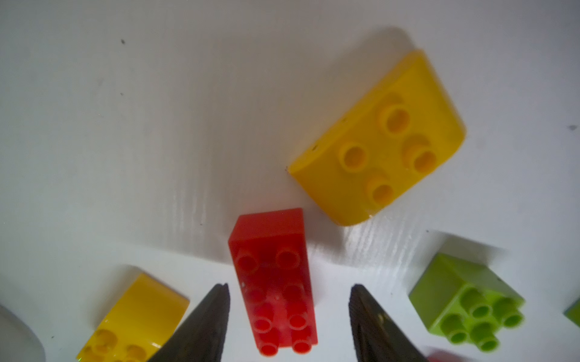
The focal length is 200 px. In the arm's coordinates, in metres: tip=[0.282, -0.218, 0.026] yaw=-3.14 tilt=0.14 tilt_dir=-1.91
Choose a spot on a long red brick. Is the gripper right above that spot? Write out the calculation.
Long red brick: at (272, 282)
Going straight down, the gripper lands at: (289, 295)
Gap right in the picture ≈ -0.007 m
Gap up in the picture ≈ 0.016 m
Picture right, in the arm's axes = (cos(yaw), sin(yaw)) = (cos(-3.14), sin(-3.14)) = (-1.000, -0.002)
Picture up, in the arm's axes = (-sin(yaw), cos(yaw)) = (0.002, -1.000)
Move = gap right × picture right + gap up × picture up = -0.007 × (-1.000, -0.002) + 0.016 × (0.002, -1.000) = (0.007, -0.016) m
New position = tip + move = (0.282, -0.218) + (0.007, -0.016) = (0.289, -0.234) m
Length of the move = √(0.007² + (-0.016)²) = 0.017 m
Lined up (within 0.02 m)? 0.017 < 0.02, so yes
